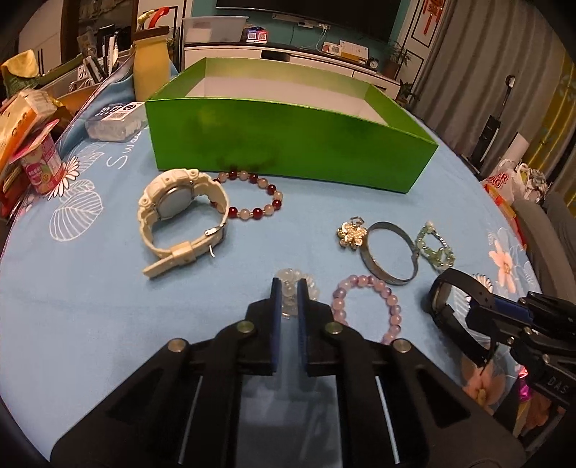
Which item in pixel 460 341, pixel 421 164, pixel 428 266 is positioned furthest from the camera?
pixel 421 164

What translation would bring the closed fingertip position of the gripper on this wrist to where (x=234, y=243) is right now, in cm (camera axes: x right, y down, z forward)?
(-3.7, -2.4, 2.1)

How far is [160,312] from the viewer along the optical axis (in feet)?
0.362

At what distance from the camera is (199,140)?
16.3 cm

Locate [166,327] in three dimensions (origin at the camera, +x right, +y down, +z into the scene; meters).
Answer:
(-0.071, 0.058, 0.106)

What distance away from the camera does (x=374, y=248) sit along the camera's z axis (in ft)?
0.567

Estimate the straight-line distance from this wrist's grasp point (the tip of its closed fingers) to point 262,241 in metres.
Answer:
0.041

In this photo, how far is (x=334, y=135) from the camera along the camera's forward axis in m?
0.169

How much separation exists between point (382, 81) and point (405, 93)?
0.582 metres

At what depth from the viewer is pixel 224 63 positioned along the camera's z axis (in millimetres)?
257

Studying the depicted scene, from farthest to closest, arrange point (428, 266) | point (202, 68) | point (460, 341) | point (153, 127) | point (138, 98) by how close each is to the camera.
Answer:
point (138, 98), point (202, 68), point (428, 266), point (153, 127), point (460, 341)

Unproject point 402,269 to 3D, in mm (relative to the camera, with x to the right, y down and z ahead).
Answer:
(96, 34, 165)

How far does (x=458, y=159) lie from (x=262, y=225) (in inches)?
20.04

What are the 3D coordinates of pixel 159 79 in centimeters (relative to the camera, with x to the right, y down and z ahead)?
(-21.2, -24.6, 25.8)

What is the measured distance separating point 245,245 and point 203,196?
0.193ft

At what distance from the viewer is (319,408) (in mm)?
94

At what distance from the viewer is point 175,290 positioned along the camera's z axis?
121mm

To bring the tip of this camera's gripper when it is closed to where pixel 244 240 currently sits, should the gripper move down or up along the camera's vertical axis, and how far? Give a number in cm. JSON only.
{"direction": "up", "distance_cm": 2.6}

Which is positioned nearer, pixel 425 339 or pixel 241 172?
pixel 425 339

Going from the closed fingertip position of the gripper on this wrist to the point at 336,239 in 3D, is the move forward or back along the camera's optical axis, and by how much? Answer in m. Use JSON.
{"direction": "forward", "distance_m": 0.040}

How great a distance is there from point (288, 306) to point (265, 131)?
13.1cm

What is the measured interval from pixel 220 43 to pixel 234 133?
1703mm

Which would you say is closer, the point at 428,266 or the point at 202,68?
the point at 428,266

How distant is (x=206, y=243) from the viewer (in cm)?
12.9

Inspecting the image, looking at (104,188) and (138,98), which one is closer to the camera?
(104,188)

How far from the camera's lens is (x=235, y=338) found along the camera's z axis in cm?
7.2

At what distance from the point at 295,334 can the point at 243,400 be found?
0.051 metres
